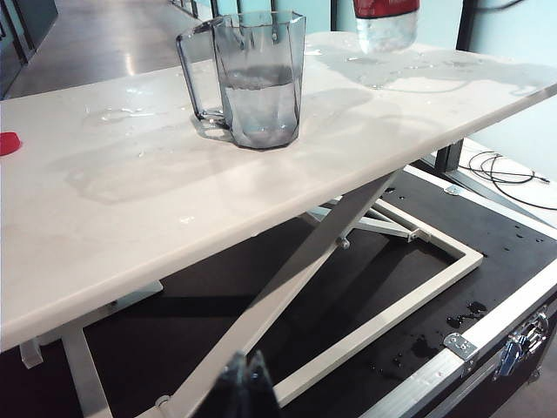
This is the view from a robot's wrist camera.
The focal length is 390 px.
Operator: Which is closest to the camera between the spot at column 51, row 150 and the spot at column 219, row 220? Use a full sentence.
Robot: In the comparison between the spot at column 51, row 150 and the spot at column 219, row 220, the closer to the camera is the spot at column 219, row 220.
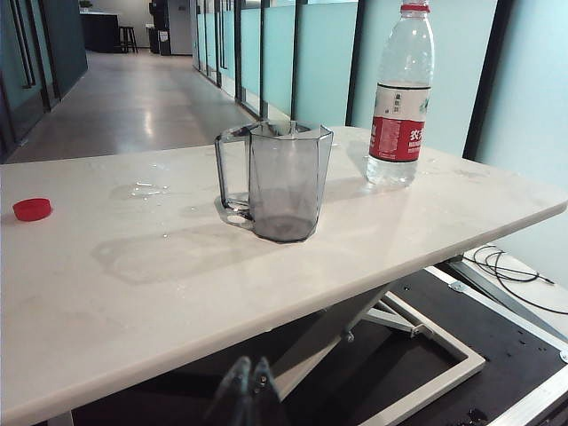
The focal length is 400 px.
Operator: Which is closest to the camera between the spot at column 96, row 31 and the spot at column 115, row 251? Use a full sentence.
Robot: In the comparison between the spot at column 96, row 31 and the spot at column 115, row 251, the closer to the camera is the spot at column 115, row 251.
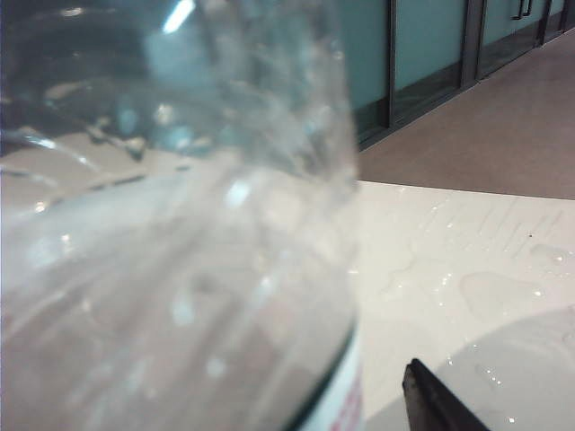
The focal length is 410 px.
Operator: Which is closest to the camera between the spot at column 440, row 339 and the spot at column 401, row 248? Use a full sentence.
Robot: In the comparison between the spot at column 440, row 339 and the spot at column 401, row 248, the closer to the camera is the spot at column 440, row 339.
